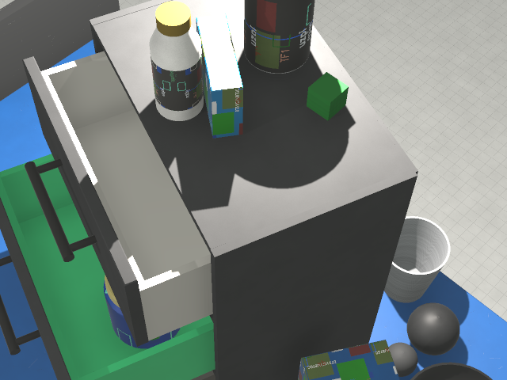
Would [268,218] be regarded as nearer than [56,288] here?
Yes

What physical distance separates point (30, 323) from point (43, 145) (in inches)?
11.63

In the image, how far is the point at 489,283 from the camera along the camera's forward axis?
222.1 centimetres

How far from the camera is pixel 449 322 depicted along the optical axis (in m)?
1.112

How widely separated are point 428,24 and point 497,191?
2.076ft

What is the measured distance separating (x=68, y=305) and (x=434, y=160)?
5.228ft

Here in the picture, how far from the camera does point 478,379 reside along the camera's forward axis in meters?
1.103

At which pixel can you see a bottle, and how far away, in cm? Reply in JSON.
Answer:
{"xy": [177, 63], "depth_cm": 77.7}

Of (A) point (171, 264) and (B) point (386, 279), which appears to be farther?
(B) point (386, 279)

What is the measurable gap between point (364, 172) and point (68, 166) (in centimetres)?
27.7

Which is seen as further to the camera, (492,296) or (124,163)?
(492,296)

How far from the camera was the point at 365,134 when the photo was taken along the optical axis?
837 mm

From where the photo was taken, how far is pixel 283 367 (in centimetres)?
103.6

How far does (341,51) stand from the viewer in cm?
266.1

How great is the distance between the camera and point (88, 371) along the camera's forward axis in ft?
3.210

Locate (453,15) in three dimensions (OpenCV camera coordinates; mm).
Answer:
(619, -540, 2758)

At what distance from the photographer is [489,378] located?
1093 millimetres

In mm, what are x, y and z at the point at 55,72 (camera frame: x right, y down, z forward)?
(-204, -121, 919)

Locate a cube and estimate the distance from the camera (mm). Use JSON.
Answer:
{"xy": [327, 96], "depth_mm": 828}
